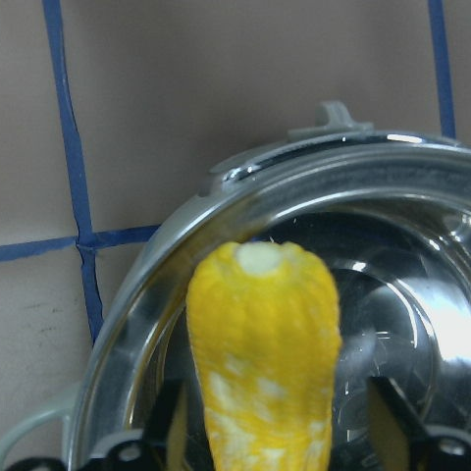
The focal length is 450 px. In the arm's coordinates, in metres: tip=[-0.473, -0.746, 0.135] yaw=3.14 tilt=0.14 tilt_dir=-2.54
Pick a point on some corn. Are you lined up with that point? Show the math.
Corn: pixel (261, 298)
Where the gripper would land: (274, 400)
Offset right in the picture ≈ -0.005 m
Offset up in the picture ≈ 0.038 m
Picture right, in the arm's axes = (cos(yaw), sin(yaw)) = (cos(3.14), sin(3.14)) = (-1.000, 0.002)
Picture up, in the arm's axes = (-sin(yaw), cos(yaw)) = (-0.002, -1.000)
Move = offset right × picture right + offset up × picture up = -0.005 × (-1.000, 0.002) + 0.038 × (-0.002, -1.000) = (0.005, -0.038) m
Target = tip + move = (-0.473, -0.746) + (0.005, -0.038) = (-0.468, -0.784) m
Length of the move = √(0.005² + (-0.038)²) = 0.038 m
Lined up (within 0.02 m)? 0.038 ≥ 0.02, so no
